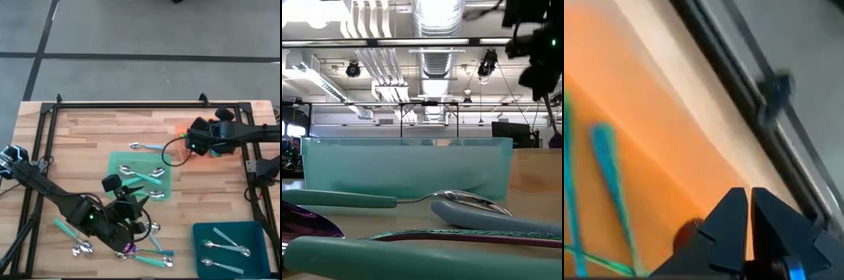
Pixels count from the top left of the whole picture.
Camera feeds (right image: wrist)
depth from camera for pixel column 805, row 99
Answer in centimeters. 200.2 cm or so.
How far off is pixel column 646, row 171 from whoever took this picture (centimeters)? It's about 29.1 cm away.
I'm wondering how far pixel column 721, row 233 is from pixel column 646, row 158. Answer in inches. About 8.9 in.
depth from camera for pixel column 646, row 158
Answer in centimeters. Maybe 29.3 cm.
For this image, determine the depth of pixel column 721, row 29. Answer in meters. Estimated at 0.347 m.
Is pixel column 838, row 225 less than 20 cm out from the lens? no
